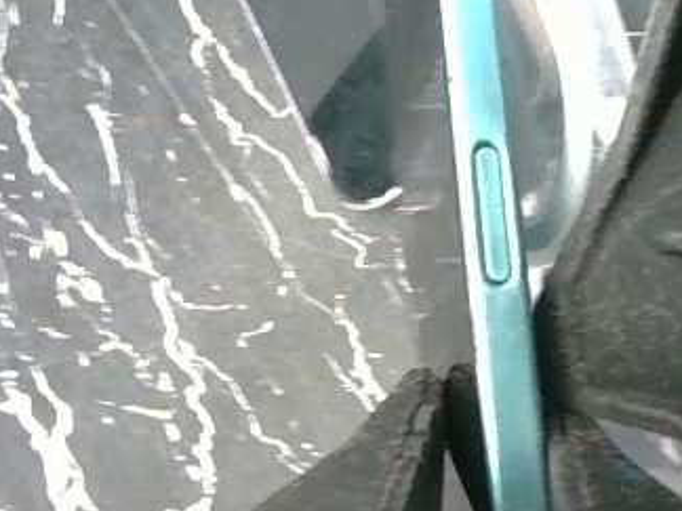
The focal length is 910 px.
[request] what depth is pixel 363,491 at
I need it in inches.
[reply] Approximately 3.8 in.
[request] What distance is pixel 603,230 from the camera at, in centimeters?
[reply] Approximately 10.4 cm.
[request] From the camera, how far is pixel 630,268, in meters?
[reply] Approximately 0.102 m.
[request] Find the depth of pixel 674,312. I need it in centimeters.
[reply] Approximately 9.7 cm.
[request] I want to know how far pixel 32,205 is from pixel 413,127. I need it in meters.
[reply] Approximately 0.151 m.
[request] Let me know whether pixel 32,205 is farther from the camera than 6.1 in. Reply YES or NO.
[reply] YES.
